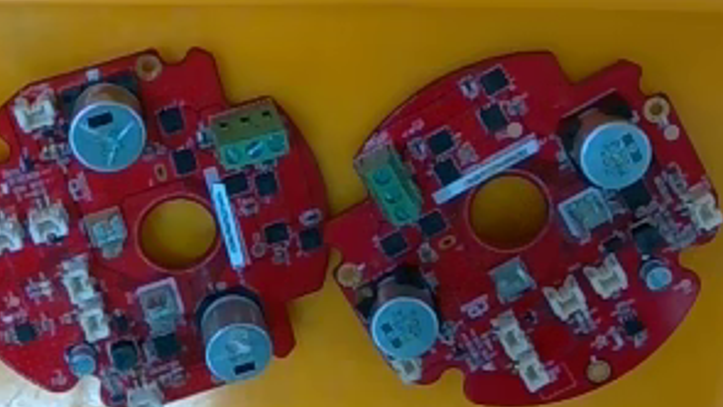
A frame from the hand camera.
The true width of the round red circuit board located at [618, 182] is 0.090 m.
